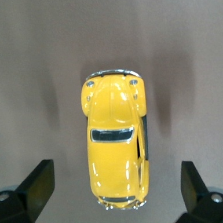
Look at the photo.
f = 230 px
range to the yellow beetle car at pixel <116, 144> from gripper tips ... 2.5 cm.
